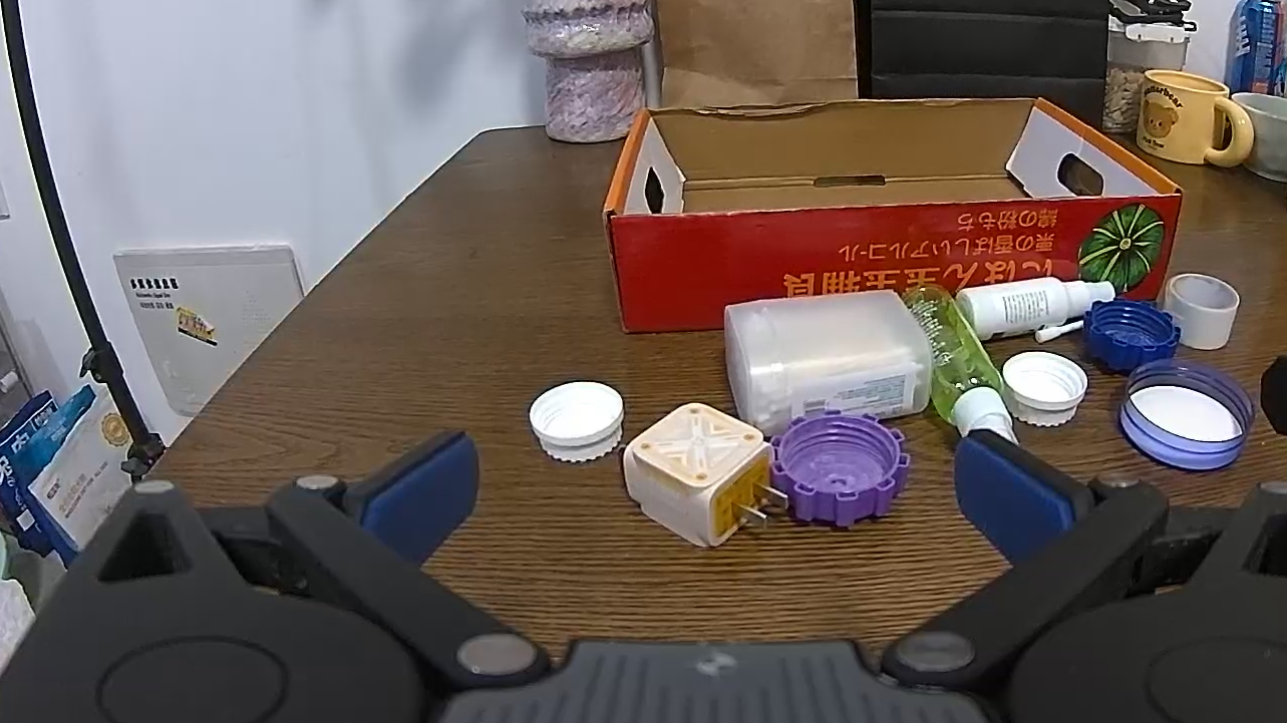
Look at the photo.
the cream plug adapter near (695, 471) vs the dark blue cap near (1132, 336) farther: the dark blue cap
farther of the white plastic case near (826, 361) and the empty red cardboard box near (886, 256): the empty red cardboard box
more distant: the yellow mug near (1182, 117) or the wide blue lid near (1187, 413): the yellow mug
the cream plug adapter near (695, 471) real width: 0.051 metres
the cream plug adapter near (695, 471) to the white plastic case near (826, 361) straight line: 0.082 metres
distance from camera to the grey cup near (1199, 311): 0.350 metres
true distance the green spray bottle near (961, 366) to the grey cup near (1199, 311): 0.161 metres
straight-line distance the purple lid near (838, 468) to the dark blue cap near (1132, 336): 0.196 metres
